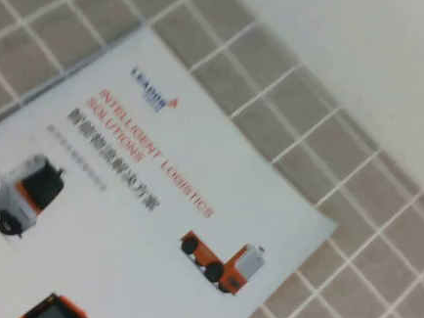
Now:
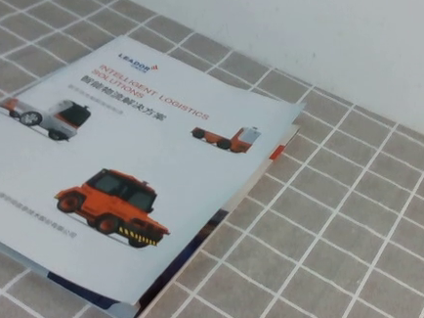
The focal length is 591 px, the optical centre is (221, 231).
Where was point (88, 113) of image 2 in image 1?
[60, 185]
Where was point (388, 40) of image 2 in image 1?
out of view
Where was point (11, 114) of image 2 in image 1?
out of view
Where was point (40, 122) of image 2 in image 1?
out of view
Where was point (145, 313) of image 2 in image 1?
out of view
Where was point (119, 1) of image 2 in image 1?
out of view
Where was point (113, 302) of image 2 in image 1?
out of view
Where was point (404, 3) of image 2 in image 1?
out of view
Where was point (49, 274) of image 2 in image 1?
out of view
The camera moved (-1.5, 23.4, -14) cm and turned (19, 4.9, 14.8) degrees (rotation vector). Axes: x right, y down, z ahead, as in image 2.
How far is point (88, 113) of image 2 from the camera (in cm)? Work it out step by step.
Match in image 1: (60, 185)
Lens distortion: small
With the camera's turn undone = (60, 185) rotated by (-19, -4.9, -14.8) degrees = (16, 438)
Parallax in y = 438 - 113 = 325 px
Pixels from centre = 438 - 231 = 207 px
Depth = (focal length · move down - pixels from centre · move ahead) / parallax = (591 · 23.4 - 207 · (-14)) / 325 = (13829.4 - (-2898)) / 325 = 16727.4 / 325 = 51.5 cm
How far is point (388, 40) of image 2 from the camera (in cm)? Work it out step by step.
Match in image 1: out of view, so can't triangulate
Estimated depth ≈ 58.5 cm
